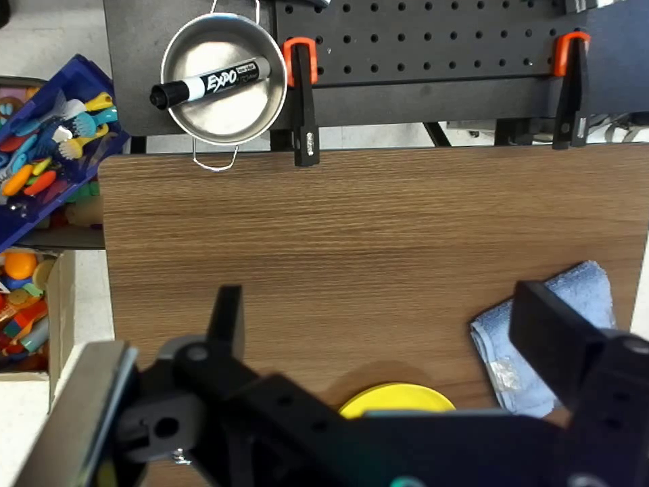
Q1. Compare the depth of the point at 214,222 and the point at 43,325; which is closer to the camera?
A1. the point at 214,222

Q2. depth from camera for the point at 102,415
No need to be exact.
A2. about 90 mm

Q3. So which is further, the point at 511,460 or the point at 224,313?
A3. the point at 224,313

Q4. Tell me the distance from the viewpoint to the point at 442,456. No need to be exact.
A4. about 85 mm

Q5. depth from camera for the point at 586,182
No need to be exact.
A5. about 586 mm

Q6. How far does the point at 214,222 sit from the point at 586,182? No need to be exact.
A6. about 422 mm

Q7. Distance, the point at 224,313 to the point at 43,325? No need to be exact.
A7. about 1105 mm

